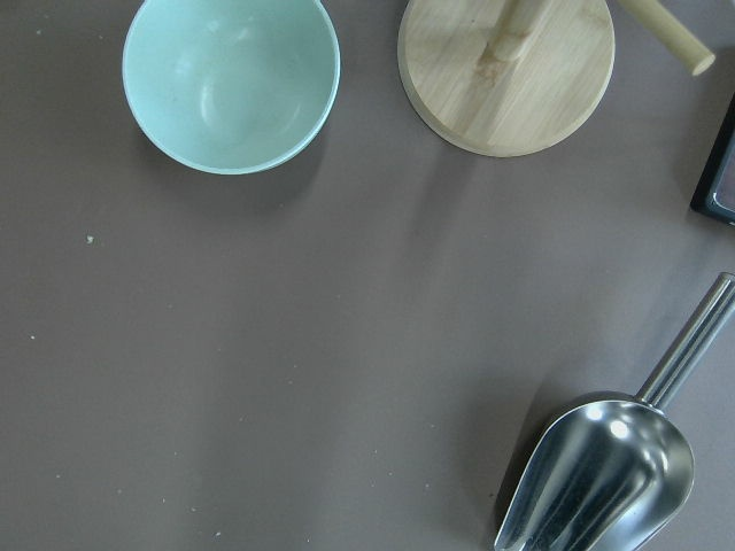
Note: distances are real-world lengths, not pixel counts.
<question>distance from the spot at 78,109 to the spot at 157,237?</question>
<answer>My estimate is 0.110 metres.</answer>
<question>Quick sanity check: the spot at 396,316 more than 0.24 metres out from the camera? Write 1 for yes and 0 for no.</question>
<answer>1</answer>
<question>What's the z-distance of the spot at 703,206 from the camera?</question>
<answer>That's 0.362 metres.</answer>
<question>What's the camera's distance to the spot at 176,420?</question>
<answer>0.381 metres, roughly.</answer>
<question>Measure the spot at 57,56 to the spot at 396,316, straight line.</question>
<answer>0.312 metres or so.</answer>
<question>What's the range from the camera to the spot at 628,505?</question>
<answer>Approximately 0.343 metres.</answer>
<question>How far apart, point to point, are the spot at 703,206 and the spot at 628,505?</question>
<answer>Best guess: 0.207 metres.</answer>
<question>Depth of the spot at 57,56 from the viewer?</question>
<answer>About 0.387 metres.</answer>
